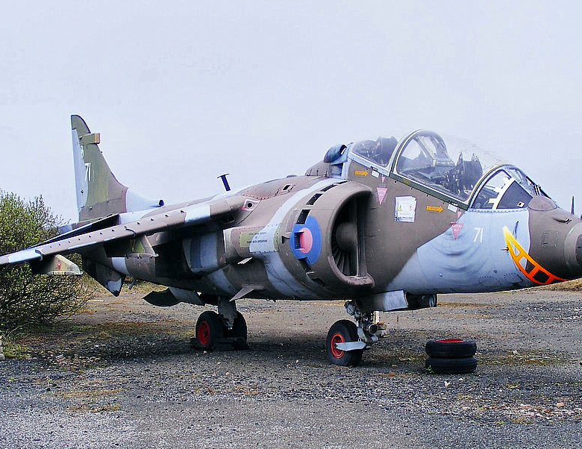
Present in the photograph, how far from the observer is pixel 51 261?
37.5ft

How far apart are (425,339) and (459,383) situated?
4.99m

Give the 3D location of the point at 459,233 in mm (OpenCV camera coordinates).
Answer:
(2087, 116, 8573)

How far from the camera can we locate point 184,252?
11.9 metres

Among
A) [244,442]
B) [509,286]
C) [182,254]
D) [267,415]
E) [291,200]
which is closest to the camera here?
[244,442]

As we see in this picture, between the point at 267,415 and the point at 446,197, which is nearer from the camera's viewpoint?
the point at 267,415

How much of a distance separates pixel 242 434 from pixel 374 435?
115 cm

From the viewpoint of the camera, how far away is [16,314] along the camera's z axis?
14.3 metres

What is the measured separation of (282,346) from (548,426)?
708 cm

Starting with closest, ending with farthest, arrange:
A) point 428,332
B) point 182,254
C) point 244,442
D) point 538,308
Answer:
point 244,442
point 182,254
point 428,332
point 538,308

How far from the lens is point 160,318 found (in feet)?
62.9

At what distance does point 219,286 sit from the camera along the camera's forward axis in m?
11.6

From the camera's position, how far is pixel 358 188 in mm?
9616

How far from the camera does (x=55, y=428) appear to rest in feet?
21.2

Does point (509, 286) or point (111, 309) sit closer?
point (509, 286)

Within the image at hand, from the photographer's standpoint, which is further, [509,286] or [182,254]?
[182,254]

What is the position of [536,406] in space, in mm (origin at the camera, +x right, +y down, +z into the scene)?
(2515, 1866, 7026)

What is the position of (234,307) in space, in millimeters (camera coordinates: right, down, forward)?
(-1010, 1496, 12526)

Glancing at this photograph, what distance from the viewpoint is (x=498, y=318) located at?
57.3ft

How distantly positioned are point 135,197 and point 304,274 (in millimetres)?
6420

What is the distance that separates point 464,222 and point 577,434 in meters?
3.25

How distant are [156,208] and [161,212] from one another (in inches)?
29.7

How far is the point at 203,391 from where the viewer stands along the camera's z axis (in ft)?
26.8
